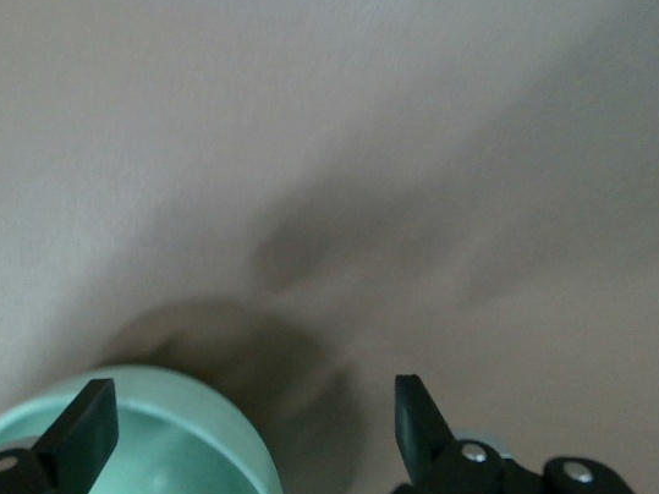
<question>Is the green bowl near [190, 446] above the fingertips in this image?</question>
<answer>no</answer>
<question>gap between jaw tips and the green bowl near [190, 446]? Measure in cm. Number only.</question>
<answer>7.8</answer>
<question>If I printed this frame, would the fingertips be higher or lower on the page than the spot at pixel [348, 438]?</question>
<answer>higher</answer>
